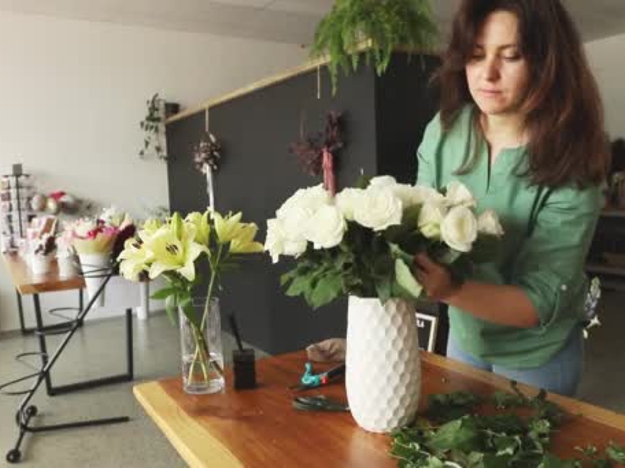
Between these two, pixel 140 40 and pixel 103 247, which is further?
pixel 140 40

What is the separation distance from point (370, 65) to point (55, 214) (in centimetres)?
365

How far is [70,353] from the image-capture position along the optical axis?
4.46 meters

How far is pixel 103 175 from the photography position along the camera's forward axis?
560 cm

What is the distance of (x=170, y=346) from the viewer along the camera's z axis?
14.9 ft

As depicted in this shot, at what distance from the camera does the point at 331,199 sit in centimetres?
93

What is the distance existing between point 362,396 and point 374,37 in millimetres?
1810

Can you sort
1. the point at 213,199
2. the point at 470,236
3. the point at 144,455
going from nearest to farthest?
the point at 470,236 → the point at 144,455 → the point at 213,199

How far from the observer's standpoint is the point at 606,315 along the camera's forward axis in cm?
501

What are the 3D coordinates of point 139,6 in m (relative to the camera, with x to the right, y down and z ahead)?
(-1.47, -1.95, 5.11)

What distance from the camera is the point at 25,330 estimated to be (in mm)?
5242

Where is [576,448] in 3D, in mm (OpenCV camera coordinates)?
(396, 322, 866)

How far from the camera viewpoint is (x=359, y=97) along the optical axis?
2.87 metres

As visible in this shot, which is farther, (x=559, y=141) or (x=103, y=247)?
(x=103, y=247)

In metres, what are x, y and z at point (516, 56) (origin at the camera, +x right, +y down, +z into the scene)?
(0.39, -0.34, 1.11)

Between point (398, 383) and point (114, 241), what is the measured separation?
2.21 meters

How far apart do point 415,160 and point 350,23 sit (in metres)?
0.81

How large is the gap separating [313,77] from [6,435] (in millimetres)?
2444

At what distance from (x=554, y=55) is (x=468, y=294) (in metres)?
0.49

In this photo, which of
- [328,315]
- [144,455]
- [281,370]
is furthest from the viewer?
[328,315]

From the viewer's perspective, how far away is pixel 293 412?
1058 mm

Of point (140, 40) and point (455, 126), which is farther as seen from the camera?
point (140, 40)

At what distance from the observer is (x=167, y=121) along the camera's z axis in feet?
18.6
